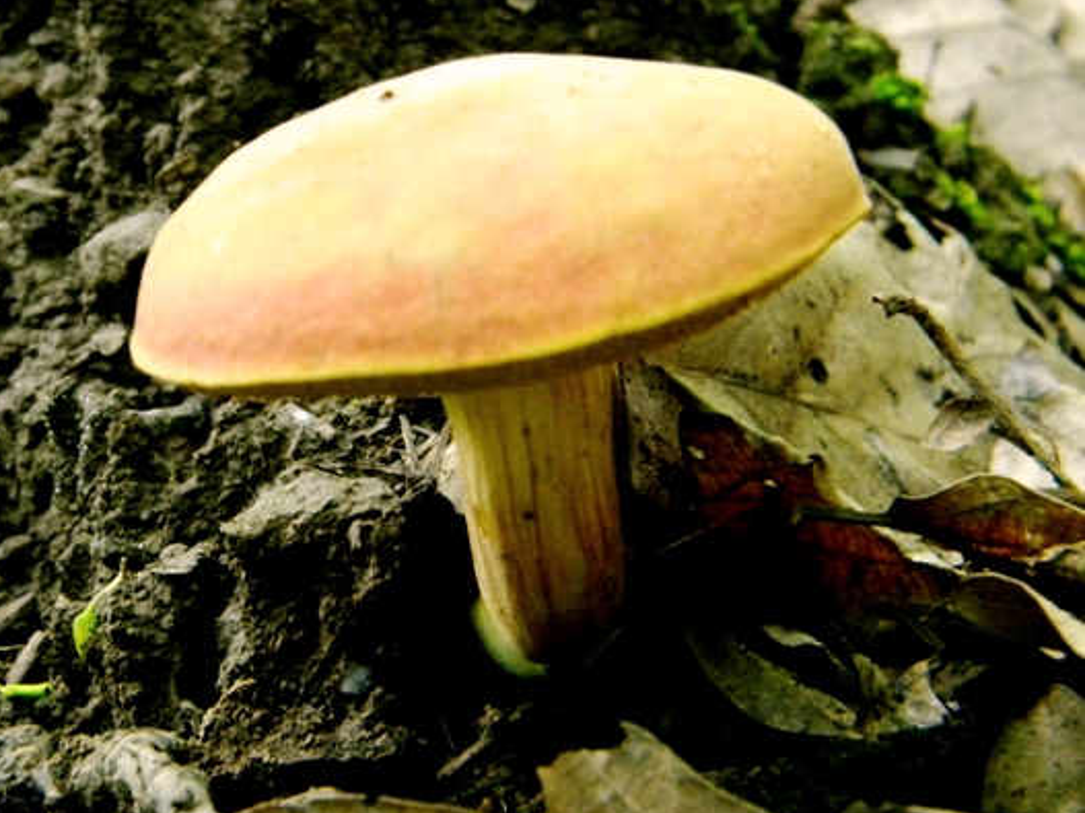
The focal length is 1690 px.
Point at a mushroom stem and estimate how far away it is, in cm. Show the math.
Position in the image: (542, 513)
Edges: (534, 385), (546, 665)
Span in pixels = sqrt((546 - 534)^2 + (665 - 385)^2) = 280 px
Real span ≈ 3.0 cm
Depth = focal length * real span / span in pixels = 1690 * 3.0 / 280 = 18.1 cm
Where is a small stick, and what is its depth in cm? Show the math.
Position in the image: (976, 383)
Edges: (894, 295), (1073, 488)
Span in pixels = sqrt((1073 - 894)^2 + (488 - 295)^2) = 263 px
Real span ≈ 3.0 cm
Depth = focal length * real span / span in pixels = 1690 * 3.0 / 263 = 19.3 cm
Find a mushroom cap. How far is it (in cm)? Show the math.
Position in the image: (491, 227)
Edges: (138, 301), (849, 153)
Span in pixels = sqrt((849 - 138)^2 + (301 - 153)^2) = 726 px
Real span ≈ 6.4 cm
Depth = focal length * real span / span in pixels = 1690 * 6.4 / 726 = 14.9 cm
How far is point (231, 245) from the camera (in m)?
0.15
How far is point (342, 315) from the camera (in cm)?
14.4
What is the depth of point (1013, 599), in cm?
17.2
